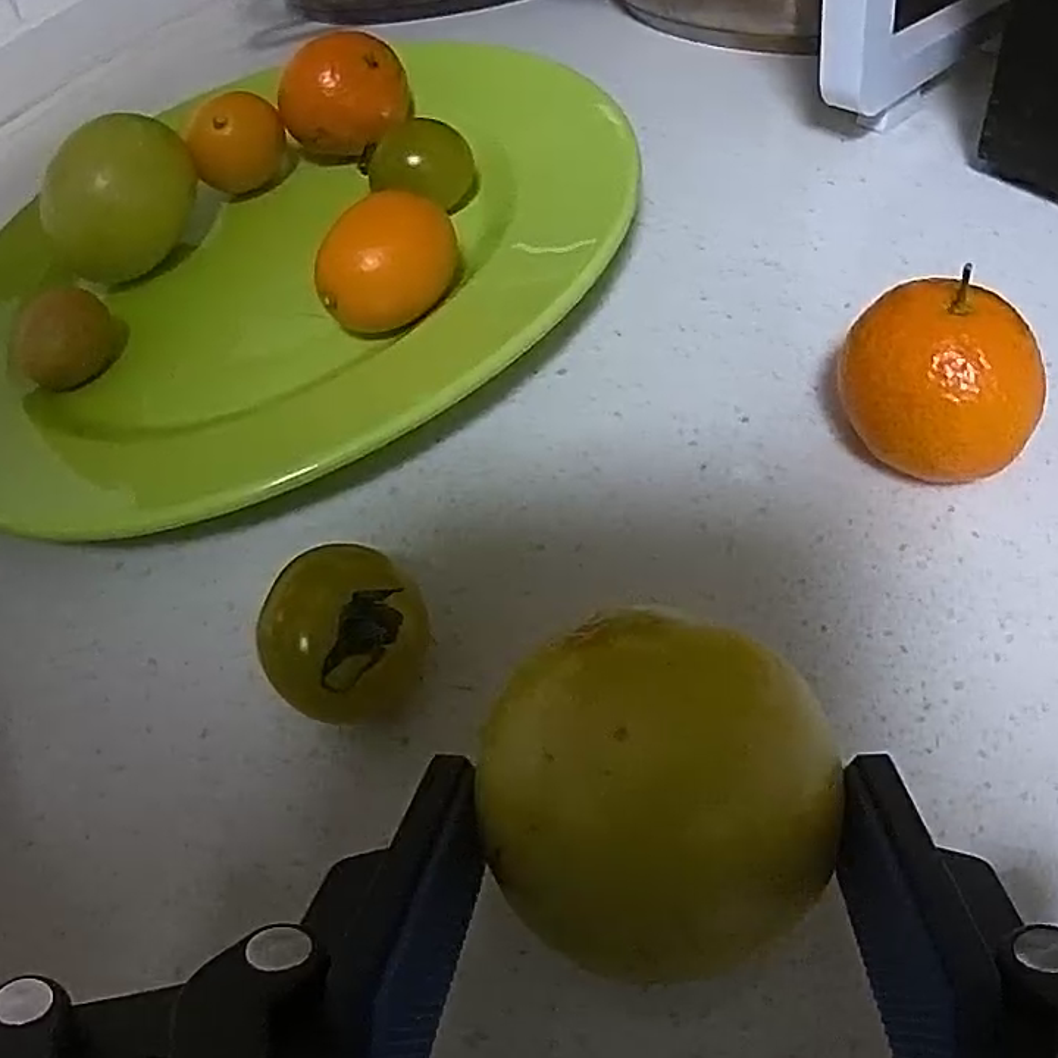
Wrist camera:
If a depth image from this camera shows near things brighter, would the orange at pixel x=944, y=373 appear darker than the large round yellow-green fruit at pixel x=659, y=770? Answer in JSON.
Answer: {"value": "yes"}
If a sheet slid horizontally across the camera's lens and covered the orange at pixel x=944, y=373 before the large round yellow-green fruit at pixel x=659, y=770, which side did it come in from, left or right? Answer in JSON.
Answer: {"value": "right"}
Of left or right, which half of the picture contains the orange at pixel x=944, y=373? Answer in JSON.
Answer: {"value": "right"}
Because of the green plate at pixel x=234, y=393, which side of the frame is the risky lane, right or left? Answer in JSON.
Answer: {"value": "left"}
